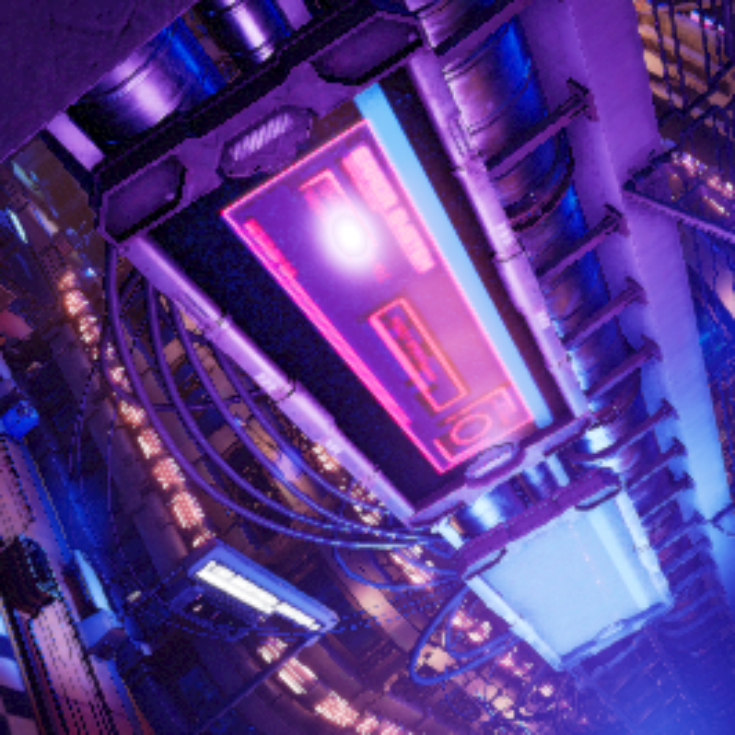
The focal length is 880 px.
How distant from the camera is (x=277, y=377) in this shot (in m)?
9.44

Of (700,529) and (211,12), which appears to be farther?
(700,529)

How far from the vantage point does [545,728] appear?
37840mm

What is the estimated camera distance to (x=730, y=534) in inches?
710

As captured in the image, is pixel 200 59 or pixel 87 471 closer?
pixel 200 59

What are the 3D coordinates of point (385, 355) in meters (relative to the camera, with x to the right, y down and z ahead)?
(0.23, -0.10, 10.00)

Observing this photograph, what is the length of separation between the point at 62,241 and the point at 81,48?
6281 cm

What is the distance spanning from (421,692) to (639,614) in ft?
40.4

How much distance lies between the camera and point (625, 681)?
25518mm

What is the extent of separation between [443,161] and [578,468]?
9.02m

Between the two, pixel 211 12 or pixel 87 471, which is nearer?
pixel 211 12

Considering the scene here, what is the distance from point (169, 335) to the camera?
34428 millimetres

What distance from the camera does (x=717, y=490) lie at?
17568mm

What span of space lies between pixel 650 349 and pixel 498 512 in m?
4.37

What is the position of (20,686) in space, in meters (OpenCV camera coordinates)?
(-8.62, 8.06, 22.05)

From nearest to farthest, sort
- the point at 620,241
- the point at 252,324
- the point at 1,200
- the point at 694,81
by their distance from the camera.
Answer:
1. the point at 252,324
2. the point at 620,241
3. the point at 694,81
4. the point at 1,200

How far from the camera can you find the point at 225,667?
25531 millimetres

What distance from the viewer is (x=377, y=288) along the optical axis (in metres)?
9.22

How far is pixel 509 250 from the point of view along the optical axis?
926 cm

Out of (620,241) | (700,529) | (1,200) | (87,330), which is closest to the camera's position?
(620,241)

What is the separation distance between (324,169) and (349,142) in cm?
33

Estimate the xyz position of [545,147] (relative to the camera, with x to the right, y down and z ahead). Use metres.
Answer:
(2.00, -2.39, 9.91)

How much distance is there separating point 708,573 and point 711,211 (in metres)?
10.6
